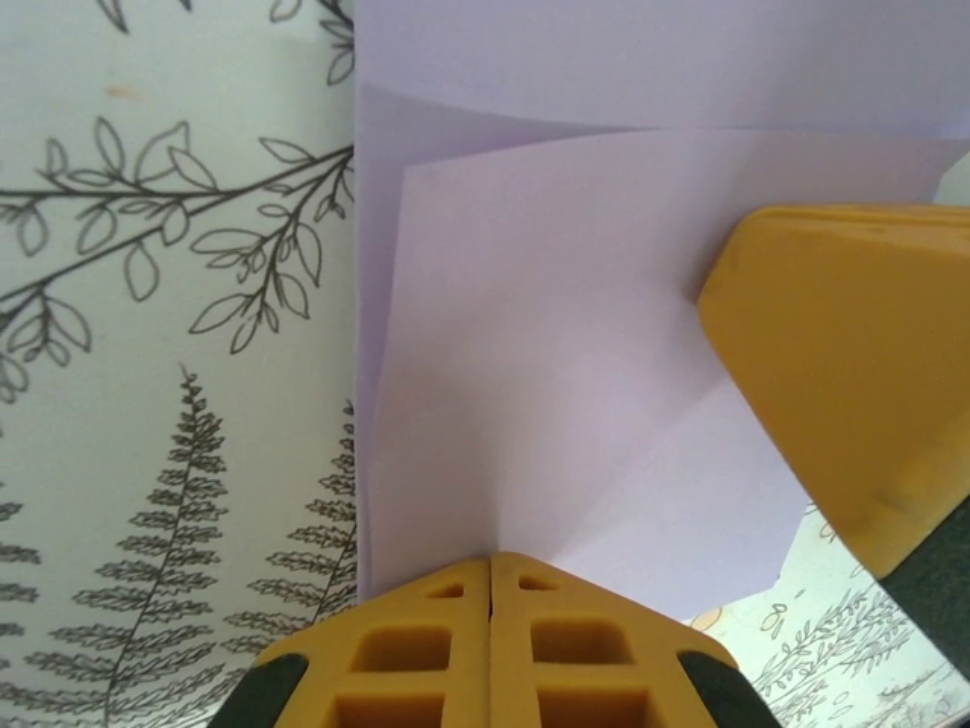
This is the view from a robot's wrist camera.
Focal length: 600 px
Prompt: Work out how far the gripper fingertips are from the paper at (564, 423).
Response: 1.2 inches

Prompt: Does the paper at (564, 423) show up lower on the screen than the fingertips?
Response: no

